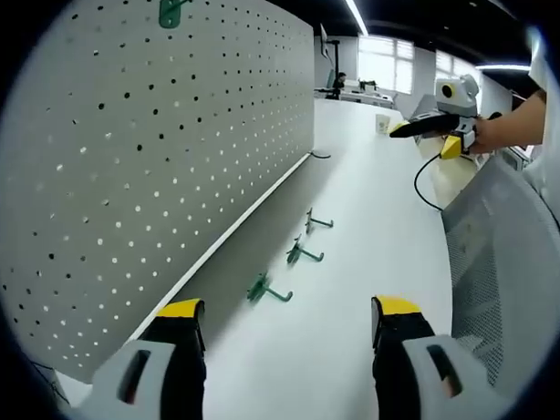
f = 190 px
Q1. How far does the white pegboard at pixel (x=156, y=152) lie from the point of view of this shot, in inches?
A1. 6.0 in

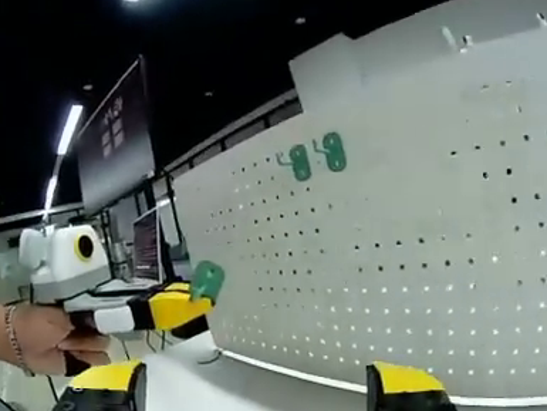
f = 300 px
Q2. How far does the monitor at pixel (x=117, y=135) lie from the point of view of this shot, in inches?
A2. 32.0 in

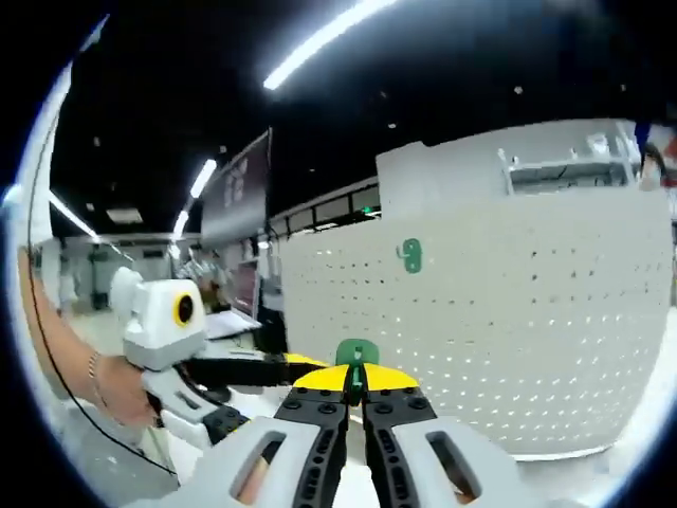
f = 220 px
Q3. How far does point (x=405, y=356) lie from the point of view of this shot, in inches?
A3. 11.7 in

